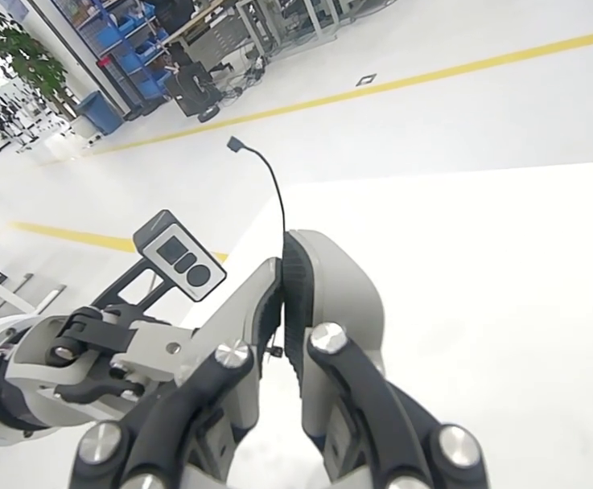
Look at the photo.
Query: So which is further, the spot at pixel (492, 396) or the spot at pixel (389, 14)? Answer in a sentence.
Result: Comparing how far the spot at pixel (492, 396) and the spot at pixel (389, 14) are from the camera, the farther is the spot at pixel (389, 14).
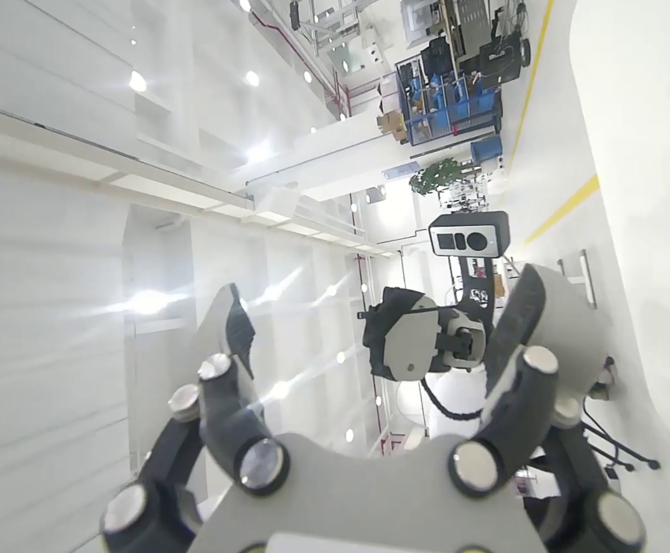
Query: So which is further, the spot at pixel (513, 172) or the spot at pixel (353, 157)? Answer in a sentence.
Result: Comparing how far the spot at pixel (513, 172) and the spot at pixel (353, 157) are from the camera, the farther is the spot at pixel (353, 157).
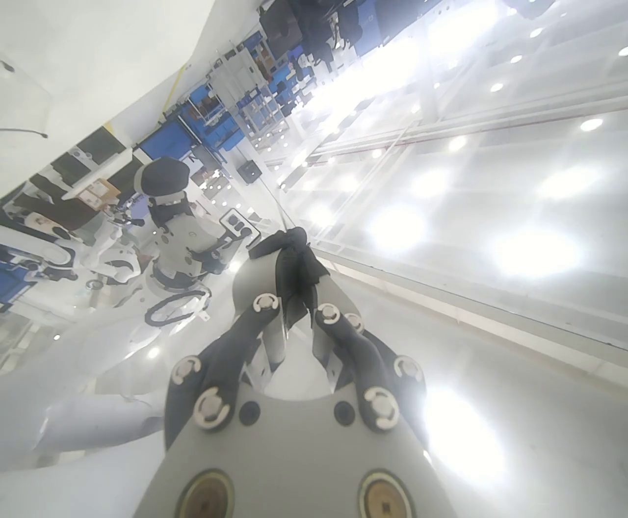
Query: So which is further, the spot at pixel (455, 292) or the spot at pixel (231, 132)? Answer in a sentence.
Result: Comparing how far the spot at pixel (455, 292) and the spot at pixel (231, 132) are from the camera, the farther is the spot at pixel (231, 132).
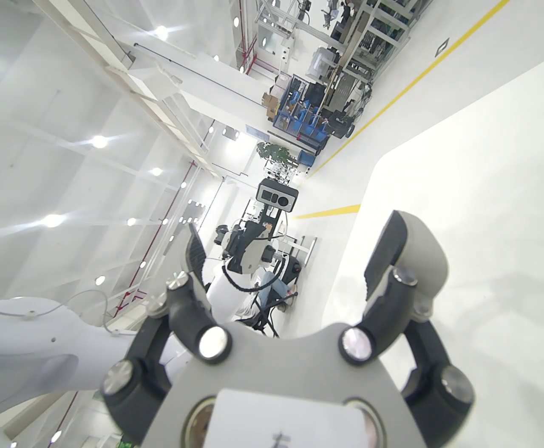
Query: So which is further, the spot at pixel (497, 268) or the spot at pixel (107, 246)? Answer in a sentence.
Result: Comparing how far the spot at pixel (497, 268) and the spot at pixel (107, 246) are from the camera, the farther is the spot at pixel (107, 246).
